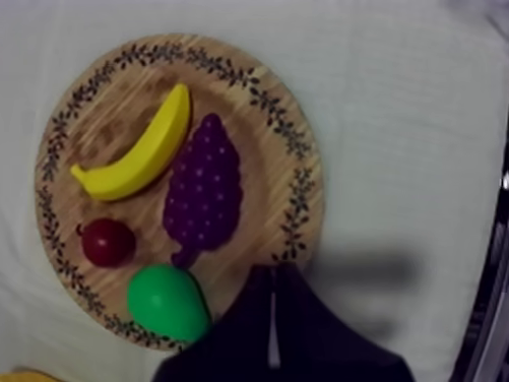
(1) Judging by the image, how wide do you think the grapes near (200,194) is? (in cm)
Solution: 6.7 centimetres
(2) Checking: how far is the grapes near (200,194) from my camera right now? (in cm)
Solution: 32.9 centimetres
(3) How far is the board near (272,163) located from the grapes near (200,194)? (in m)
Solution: 0.076 metres
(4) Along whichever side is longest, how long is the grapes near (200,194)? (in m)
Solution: 0.147 metres
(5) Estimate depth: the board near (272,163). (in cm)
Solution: 36.2 centimetres
